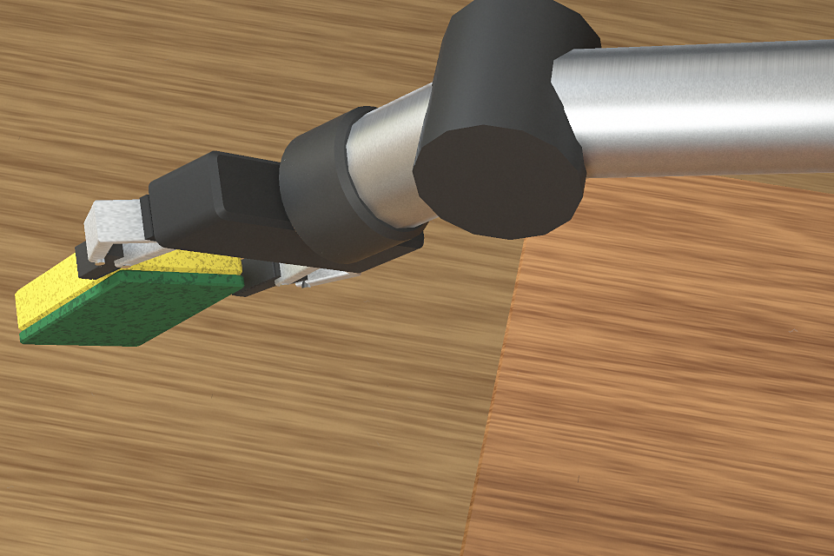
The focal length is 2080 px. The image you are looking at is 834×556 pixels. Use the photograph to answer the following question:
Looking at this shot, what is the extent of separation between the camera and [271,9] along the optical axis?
2.426m

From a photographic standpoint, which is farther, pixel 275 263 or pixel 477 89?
pixel 275 263

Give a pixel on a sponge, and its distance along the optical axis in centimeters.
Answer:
[123,300], 98.6 centimeters

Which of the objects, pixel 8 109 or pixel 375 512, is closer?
pixel 375 512

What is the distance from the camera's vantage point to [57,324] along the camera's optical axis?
1.010m

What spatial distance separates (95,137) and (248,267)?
130.9 centimetres

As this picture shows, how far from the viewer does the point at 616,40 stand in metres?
2.409

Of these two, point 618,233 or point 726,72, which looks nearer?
point 726,72

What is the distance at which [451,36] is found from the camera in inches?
34.01

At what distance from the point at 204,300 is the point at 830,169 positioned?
33.0cm

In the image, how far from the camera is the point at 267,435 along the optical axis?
6.759 ft

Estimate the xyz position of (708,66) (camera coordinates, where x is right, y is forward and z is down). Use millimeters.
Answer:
(115, 820, -83)

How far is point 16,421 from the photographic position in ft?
6.768

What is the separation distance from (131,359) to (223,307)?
11.2cm

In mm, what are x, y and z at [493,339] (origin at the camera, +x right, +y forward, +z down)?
(79, 2140, 63)

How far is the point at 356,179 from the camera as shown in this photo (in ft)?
2.899

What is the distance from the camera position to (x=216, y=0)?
2432mm

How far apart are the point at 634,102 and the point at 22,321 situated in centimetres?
36.3
